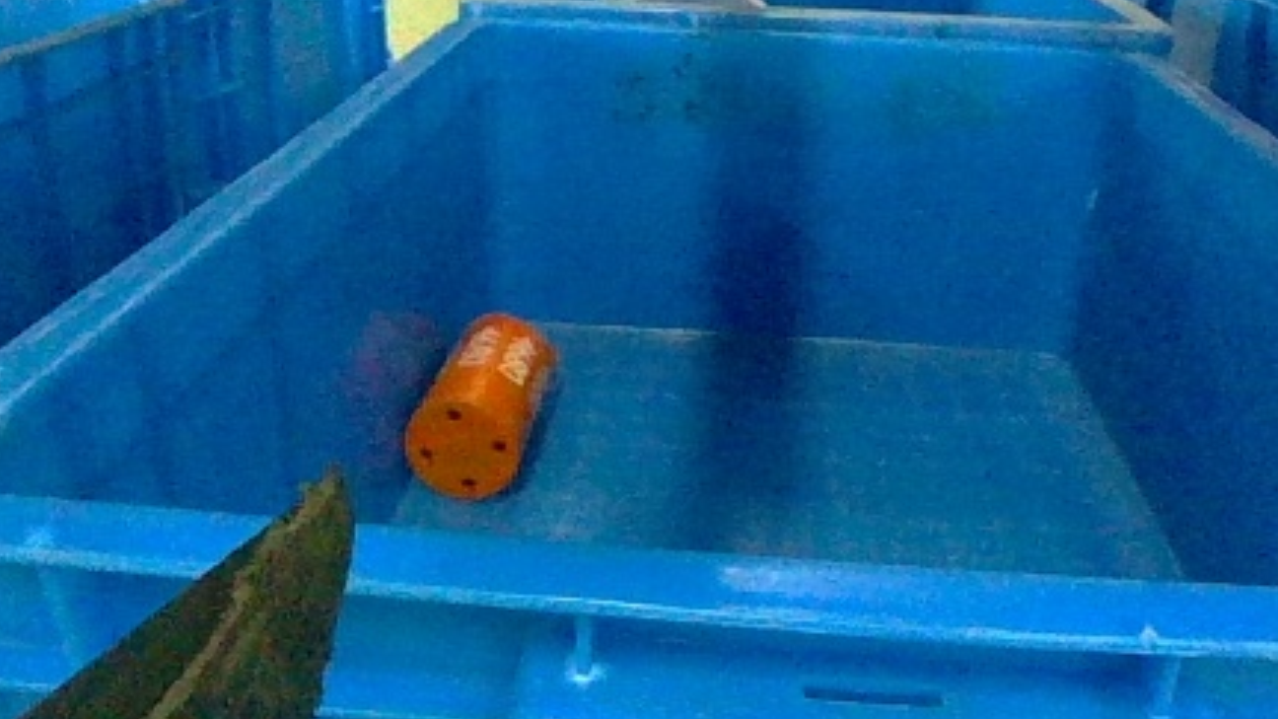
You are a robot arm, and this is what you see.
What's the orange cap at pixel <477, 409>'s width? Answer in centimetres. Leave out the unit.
4.2

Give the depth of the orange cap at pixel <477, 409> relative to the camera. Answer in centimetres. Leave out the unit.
44.6

